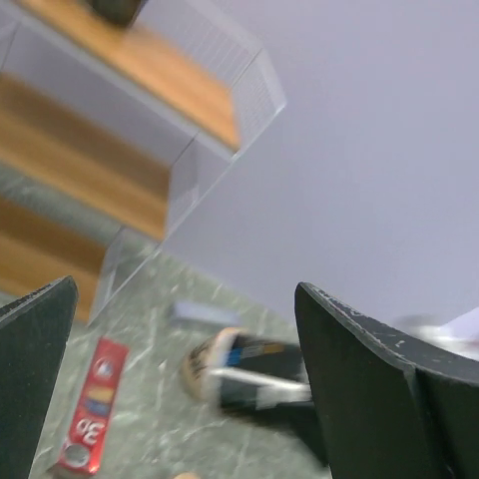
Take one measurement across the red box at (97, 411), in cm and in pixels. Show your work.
Actual size: about 5.1 cm
Endpoints: (76, 404), (110, 415)
Size in pixels = sqrt((110 - 76)^2 + (415 - 404)^2) = 36 px
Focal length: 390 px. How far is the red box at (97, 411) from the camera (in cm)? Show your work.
Depth = focal length * actual size / size in pixels = 390 * 5.1 / 36 = 55.2 cm
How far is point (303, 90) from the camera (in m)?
0.66
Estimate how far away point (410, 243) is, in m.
0.85
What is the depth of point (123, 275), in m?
0.80
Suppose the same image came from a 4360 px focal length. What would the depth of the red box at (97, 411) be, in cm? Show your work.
Depth = focal length * actual size / size in pixels = 4360 * 5.1 / 36 = 617.7 cm
